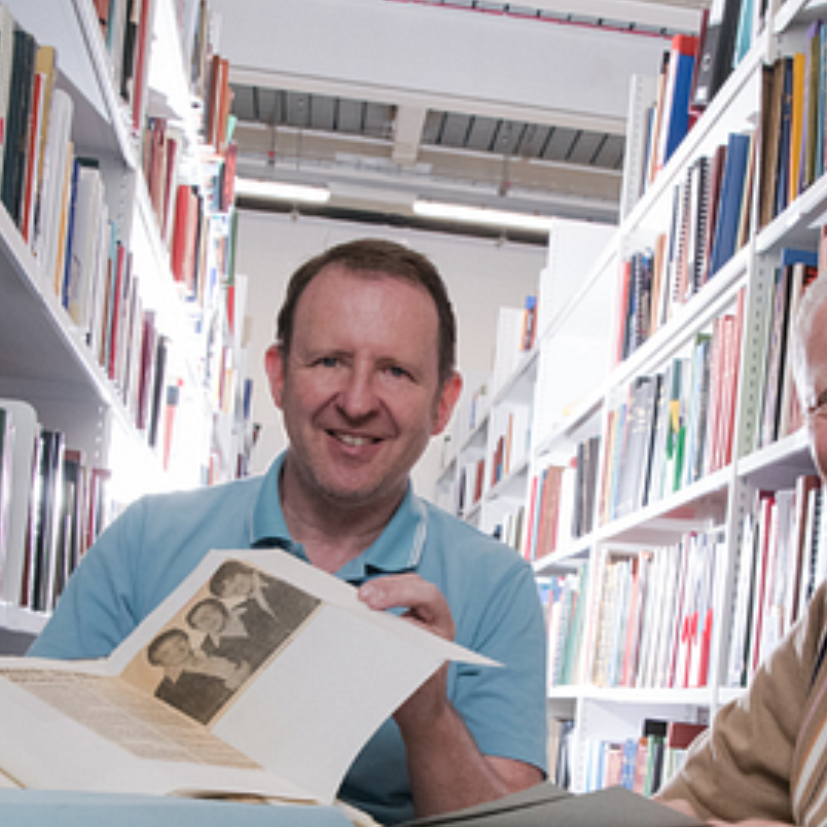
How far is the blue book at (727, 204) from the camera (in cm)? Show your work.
Edges: (739, 133), (718, 271)
True size ≈ 28.8 cm
Size in pixels = √((739 - 718)² + (271 - 133)²) = 140 px
Focal length ≈ 1340 px
Distance = focal length × true size / size in pixels = 1340 × 28.8 / 140 = 275.7 cm
